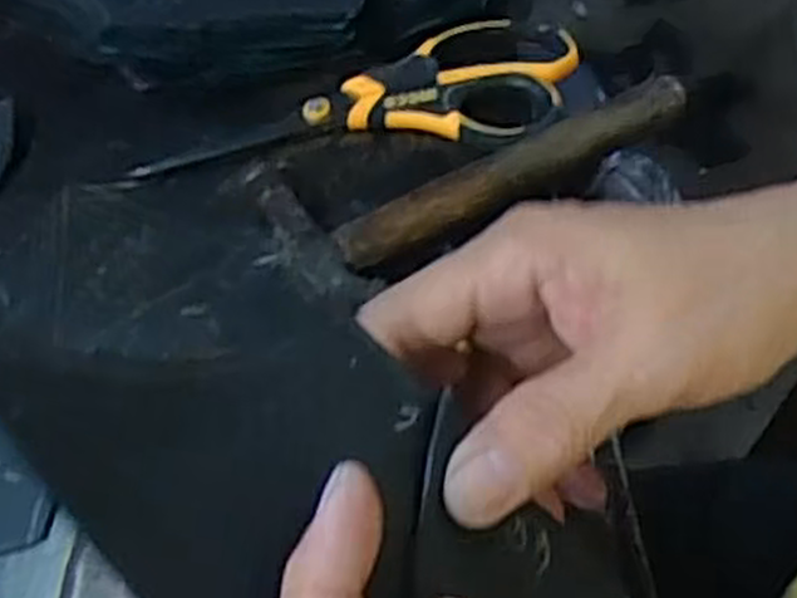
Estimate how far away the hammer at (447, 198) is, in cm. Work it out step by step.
Opposite edges: (265, 218), (690, 100)
Physical size across the view ≈ 18.8 cm
Apparent size = √((690 − 265)² + (218 − 100)²) = 441 px
Focal length ≈ 1010 px
Distance from the camera = focal length × physical size / apparent size = 1010 × 18.8 / 441 = 43.1 cm
